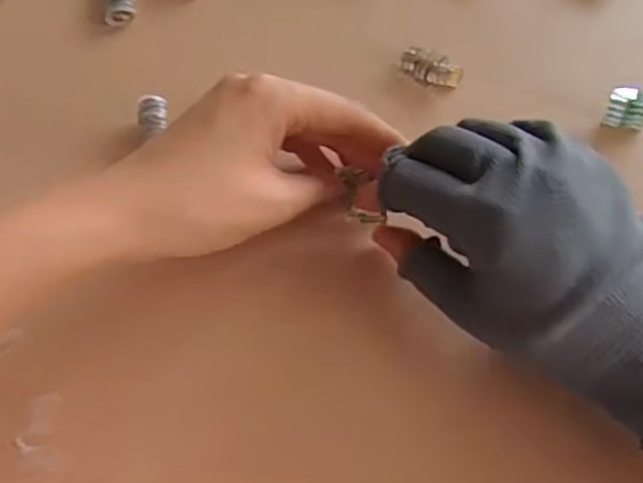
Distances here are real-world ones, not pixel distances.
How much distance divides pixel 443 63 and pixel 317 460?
0.712ft

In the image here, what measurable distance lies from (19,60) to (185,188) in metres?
0.189

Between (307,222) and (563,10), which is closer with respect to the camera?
(307,222)

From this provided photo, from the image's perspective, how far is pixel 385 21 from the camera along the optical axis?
41.0 cm

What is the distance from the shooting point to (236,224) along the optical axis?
27.0 centimetres

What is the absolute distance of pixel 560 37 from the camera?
1.360 feet

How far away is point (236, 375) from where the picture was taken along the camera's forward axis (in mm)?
296

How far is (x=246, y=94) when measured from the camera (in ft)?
0.879

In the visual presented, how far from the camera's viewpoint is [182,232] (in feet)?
0.848

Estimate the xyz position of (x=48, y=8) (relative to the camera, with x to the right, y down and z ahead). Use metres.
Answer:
(-0.159, -0.136, 0.403)

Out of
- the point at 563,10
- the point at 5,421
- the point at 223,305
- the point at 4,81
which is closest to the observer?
the point at 5,421

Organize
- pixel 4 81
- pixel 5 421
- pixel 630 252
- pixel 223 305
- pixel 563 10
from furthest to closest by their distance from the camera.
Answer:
1. pixel 563 10
2. pixel 4 81
3. pixel 223 305
4. pixel 5 421
5. pixel 630 252

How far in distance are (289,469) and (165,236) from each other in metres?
0.111

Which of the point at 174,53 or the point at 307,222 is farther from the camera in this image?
the point at 174,53

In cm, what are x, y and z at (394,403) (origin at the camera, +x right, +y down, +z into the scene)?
(3.2, 7.1, 29.9)

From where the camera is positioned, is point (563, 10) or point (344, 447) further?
point (563, 10)

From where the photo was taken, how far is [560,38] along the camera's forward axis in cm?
41.4

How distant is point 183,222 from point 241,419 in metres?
0.091

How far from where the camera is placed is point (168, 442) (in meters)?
0.276

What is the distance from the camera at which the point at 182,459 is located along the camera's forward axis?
10.86 inches

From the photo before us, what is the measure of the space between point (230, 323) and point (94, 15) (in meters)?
0.217

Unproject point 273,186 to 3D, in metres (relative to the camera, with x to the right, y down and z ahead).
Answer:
(-0.019, -0.022, 0.276)

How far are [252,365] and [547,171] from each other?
0.484 ft
